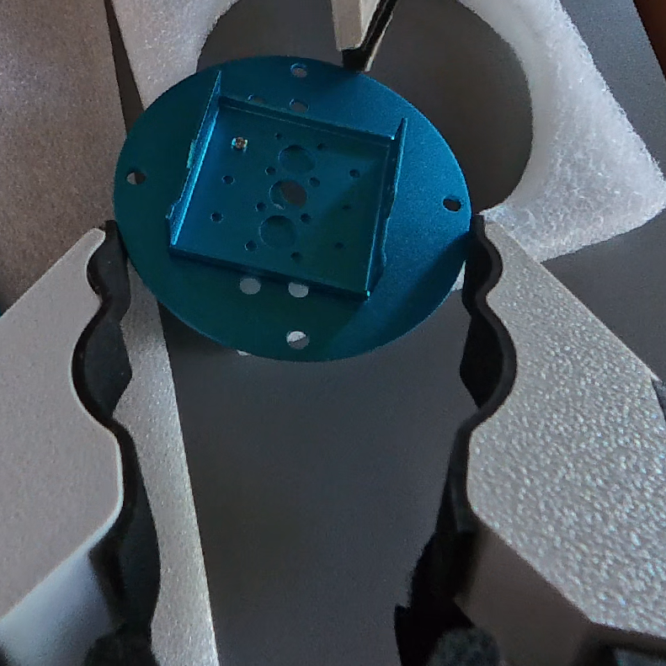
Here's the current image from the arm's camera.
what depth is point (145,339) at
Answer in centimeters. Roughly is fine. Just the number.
15
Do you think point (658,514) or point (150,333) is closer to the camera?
point (658,514)
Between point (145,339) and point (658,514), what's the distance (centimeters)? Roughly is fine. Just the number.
11
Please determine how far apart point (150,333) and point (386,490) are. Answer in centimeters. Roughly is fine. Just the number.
6
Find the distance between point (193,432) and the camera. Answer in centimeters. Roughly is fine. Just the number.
15
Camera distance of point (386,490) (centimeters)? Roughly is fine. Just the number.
15
